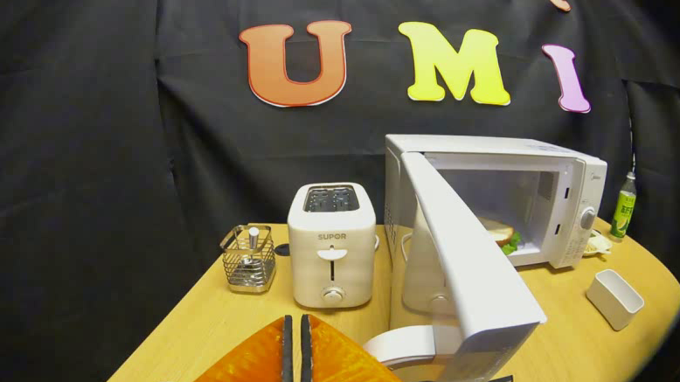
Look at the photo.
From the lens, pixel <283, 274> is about 48.4 centimeters away.
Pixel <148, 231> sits 62.8 centimeters from the camera.
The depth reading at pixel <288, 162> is 77.1 centimeters.
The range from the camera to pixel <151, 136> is 63.1 centimeters.
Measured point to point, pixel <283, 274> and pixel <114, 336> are 56.8 centimeters apart.
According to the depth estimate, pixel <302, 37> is 69.2 centimeters from the camera.
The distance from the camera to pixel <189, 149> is 71.7 centimeters.
